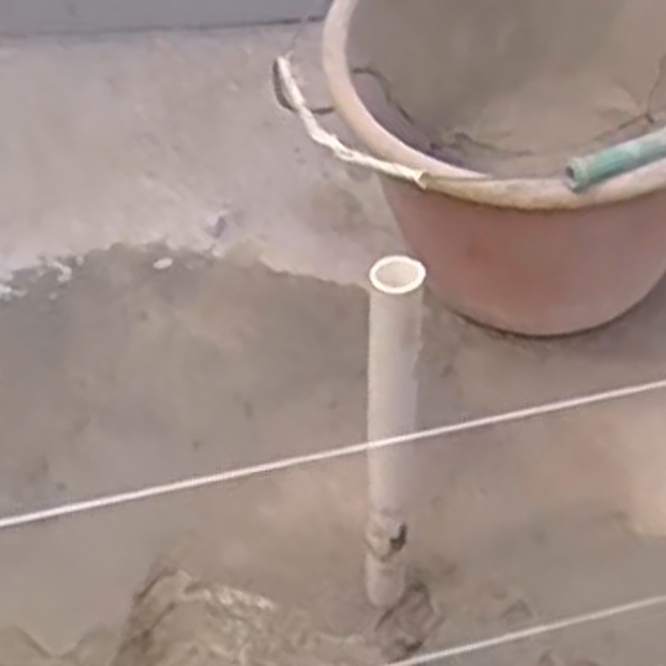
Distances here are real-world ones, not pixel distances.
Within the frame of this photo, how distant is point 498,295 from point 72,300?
0.296 meters

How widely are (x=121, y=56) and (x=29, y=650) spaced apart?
483mm

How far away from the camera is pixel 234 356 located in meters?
0.830

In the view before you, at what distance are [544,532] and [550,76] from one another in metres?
0.333

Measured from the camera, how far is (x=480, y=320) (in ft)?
2.698

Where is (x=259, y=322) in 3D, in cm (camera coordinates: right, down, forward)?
(-5.0, -0.8, 84.4)

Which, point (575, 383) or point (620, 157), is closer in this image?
point (620, 157)

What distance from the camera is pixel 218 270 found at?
2.855 feet

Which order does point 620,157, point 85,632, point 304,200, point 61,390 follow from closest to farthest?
1. point 620,157
2. point 85,632
3. point 61,390
4. point 304,200

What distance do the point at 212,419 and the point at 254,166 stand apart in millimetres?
213

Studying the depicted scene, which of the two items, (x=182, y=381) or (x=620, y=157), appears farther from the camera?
(x=182, y=381)

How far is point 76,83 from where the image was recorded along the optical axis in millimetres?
969

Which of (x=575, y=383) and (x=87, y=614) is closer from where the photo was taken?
(x=87, y=614)

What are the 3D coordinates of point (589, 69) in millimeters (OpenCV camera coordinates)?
(189, -195, 853)

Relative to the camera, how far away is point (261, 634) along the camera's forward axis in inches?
24.90

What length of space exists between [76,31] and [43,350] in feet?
0.992

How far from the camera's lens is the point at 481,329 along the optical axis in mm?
826

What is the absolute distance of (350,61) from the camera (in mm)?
717

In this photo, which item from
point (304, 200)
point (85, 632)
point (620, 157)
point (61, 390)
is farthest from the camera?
point (304, 200)

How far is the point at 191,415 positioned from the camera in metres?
0.806

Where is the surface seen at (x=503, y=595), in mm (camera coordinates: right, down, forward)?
(104, 158, 730)

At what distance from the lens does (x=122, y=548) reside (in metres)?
0.759

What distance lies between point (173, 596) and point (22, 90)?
18.99 inches
